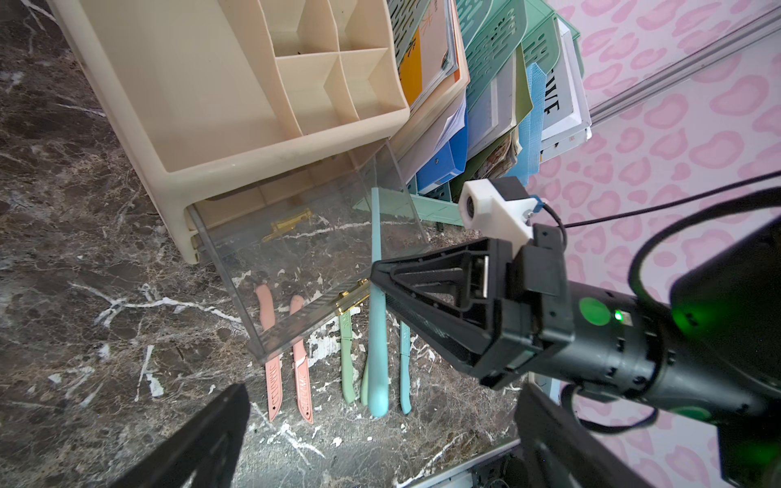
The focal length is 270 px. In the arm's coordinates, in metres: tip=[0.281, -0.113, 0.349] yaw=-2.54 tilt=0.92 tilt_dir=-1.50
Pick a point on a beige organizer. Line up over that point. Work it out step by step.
Beige organizer: at (240, 88)
Where the gripper would land: (241, 346)
Offset right in the image ~ -0.054 m
Offset up in the image ~ 0.179 m
Image right, in the arm's axes = (cos(yaw), sin(yaw)) = (cos(-2.54), sin(-2.54)) = (-0.824, -0.566)
Image up, in the arm's axes = (-sin(yaw), cos(yaw)) = (0.566, -0.824)
Move = offset right * image right + offset up * image up = -0.054 * (-0.824, -0.566) + 0.179 * (0.566, -0.824) = (0.146, -0.117) m
Target = tip + move = (0.281, -0.113) + (0.146, -0.117) = (0.427, -0.230) m
Length of the move = sqrt(0.146**2 + (-0.117)**2) = 0.187 m
Lined up to begin with (within 0.02 m)? 0.187 >= 0.02, so no
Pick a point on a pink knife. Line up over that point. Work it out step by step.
Pink knife: at (275, 392)
Where the gripper would land: (241, 346)
Offset right in the image ~ 0.048 m
Offset up in the image ~ -0.056 m
Image right, in the arm's axes = (cos(yaw), sin(yaw)) = (cos(-2.54), sin(-2.54)) = (-0.824, -0.566)
Image up, in the arm's axes = (-sin(yaw), cos(yaw)) = (0.566, -0.824)
Move = offset right * image right + offset up * image up = 0.048 * (-0.824, -0.566) + (-0.056) * (0.566, -0.824) = (-0.071, 0.019) m
Target = tip + move = (0.281, -0.113) + (-0.071, 0.019) = (0.210, -0.094) m
Length of the move = sqrt((-0.071)**2 + 0.019**2) = 0.073 m
Lined up to begin with (within 0.02 m)? 0.073 >= 0.02, so no
